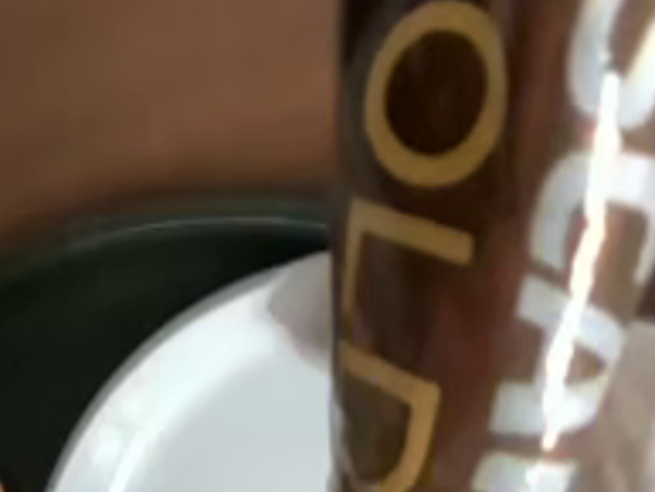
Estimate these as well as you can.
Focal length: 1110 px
Q1. Depth of the spot at [117, 242] from the viewer? Use cm.
A1. Approx. 32.2 cm

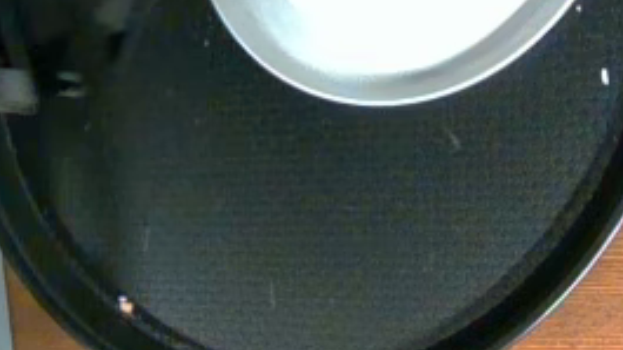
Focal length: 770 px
Q2. Depth of the spot at [92, 36] from the viewer? Use cm.
A2. Approx. 24.7 cm

